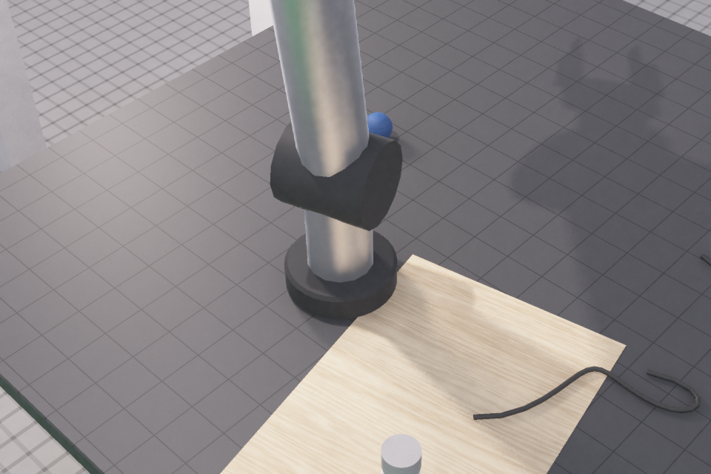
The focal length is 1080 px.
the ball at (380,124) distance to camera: 4.6 feet
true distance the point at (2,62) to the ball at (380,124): 4.4 feet
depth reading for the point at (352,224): 3.7 feet
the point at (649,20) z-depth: 5.4 feet
